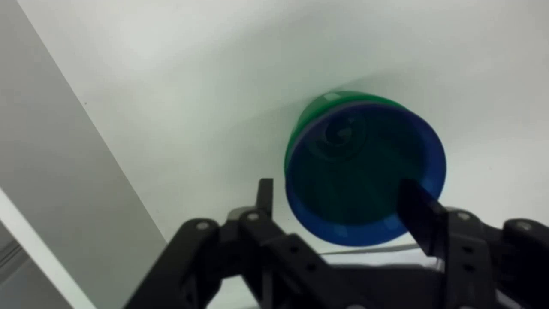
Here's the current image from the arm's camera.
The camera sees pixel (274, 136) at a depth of 25 cm.
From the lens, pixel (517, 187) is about 26 cm away.
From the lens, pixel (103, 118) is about 25 cm away.
